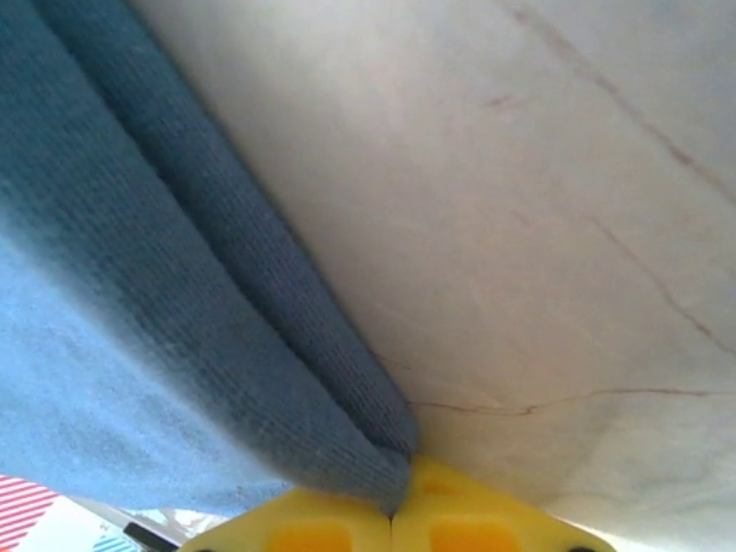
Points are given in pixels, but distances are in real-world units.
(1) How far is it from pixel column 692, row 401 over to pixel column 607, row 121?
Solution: 3.2 centimeters
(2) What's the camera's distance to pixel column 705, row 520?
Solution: 6.6 centimeters
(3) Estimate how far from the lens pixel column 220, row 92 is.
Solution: 5.2 centimeters
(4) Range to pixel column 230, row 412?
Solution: 6.2 centimeters
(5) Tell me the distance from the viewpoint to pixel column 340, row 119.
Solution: 4.8 centimeters
